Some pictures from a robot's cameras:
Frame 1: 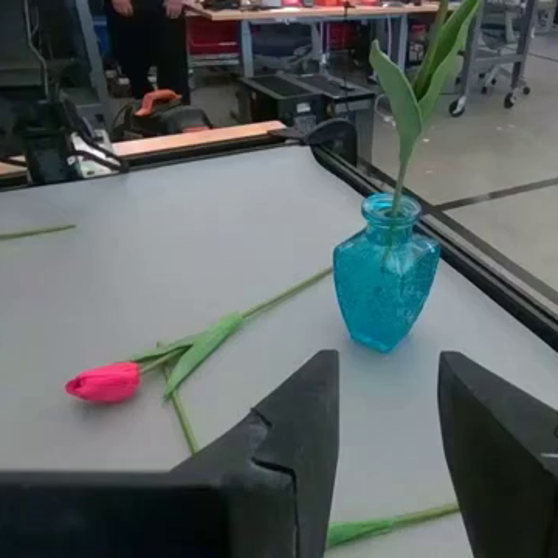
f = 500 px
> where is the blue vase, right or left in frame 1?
Right
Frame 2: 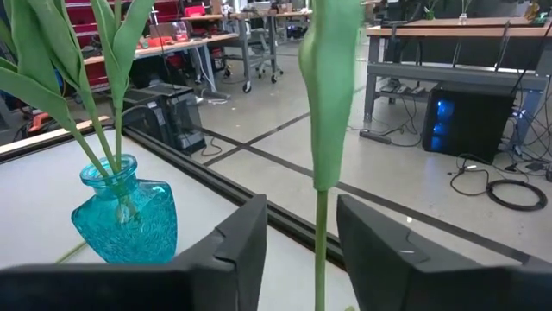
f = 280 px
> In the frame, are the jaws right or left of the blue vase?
Right
